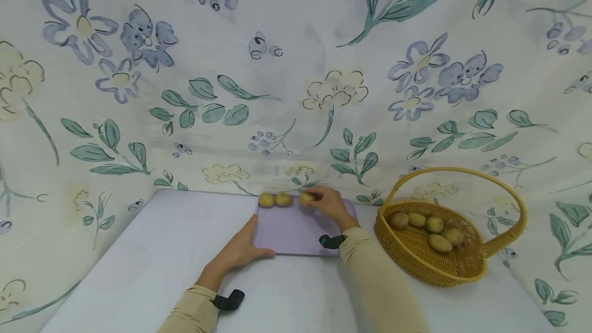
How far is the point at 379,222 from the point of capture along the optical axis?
59.4cm

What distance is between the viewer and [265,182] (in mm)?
656

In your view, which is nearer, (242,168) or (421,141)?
(421,141)

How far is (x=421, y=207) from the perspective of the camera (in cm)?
64.9

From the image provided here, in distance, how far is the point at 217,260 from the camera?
447 millimetres

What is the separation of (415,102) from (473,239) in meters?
0.422

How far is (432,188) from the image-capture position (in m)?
0.634

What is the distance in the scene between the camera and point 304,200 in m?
0.629

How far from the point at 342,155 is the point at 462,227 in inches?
15.62

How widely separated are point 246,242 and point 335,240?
7.91 inches

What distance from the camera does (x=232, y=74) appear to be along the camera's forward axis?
42.7 cm

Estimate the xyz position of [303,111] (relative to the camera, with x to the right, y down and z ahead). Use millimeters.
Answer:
(2, -136, 488)

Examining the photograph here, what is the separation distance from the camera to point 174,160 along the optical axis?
601 millimetres

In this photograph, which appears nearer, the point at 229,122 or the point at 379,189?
the point at 229,122

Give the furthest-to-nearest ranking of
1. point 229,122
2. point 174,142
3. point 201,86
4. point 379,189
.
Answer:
1. point 379,189
2. point 174,142
3. point 229,122
4. point 201,86

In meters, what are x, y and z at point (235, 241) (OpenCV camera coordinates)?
(-0.151, 0.185, 0.495)

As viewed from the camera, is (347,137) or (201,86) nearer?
(201,86)

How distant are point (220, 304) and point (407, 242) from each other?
18.92 inches

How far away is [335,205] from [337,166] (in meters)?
0.118

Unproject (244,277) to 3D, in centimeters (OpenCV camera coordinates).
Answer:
(-12.6, 26.7, 48.0)

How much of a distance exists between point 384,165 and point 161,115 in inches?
22.37

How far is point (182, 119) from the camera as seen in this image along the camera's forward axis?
0.505m

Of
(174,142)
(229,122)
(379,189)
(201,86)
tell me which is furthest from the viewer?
(379,189)
